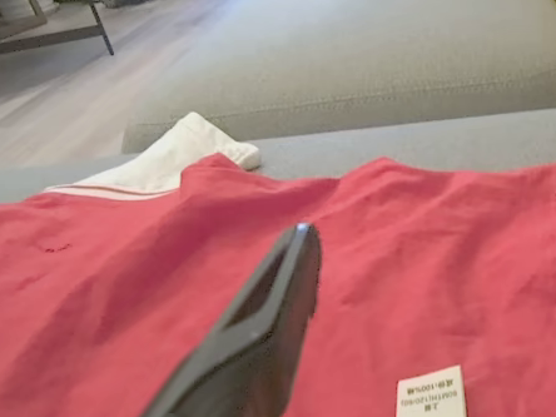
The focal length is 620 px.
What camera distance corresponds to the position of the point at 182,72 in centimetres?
81.6

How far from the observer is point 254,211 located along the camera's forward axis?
361 mm

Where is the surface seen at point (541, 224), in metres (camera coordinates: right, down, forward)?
(0.131, 0.009, 0.292)

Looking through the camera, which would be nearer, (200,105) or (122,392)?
(122,392)

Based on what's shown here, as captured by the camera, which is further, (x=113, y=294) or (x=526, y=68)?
(x=526, y=68)

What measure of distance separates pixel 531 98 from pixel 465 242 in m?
0.393

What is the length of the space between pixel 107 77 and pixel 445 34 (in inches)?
69.43

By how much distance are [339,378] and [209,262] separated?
4.65 inches

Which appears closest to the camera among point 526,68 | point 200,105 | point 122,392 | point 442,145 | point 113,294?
point 122,392

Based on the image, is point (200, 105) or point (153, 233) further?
point (200, 105)

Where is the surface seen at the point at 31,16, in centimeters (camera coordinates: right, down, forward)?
(-118.4, -95.3, 339.5)

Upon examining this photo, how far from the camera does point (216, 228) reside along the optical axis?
35.6cm

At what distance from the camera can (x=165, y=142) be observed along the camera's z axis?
50.8 centimetres

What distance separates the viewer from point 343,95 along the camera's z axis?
2.216ft

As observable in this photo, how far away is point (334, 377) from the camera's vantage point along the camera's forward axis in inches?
9.96

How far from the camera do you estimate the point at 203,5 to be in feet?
9.895

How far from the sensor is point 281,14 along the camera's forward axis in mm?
918

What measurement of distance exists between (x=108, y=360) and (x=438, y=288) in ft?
0.514

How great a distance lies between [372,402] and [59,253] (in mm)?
238

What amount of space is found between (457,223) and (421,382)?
0.096 metres

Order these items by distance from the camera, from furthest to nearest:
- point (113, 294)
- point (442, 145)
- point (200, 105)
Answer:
point (200, 105)
point (442, 145)
point (113, 294)

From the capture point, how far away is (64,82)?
2339mm

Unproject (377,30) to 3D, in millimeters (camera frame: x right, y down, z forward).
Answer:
(122, -222, 757)
